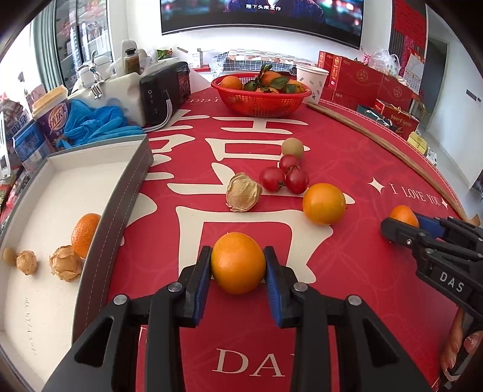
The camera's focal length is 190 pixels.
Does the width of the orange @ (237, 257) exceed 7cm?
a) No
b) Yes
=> a)
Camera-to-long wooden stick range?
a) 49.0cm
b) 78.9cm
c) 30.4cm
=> c)
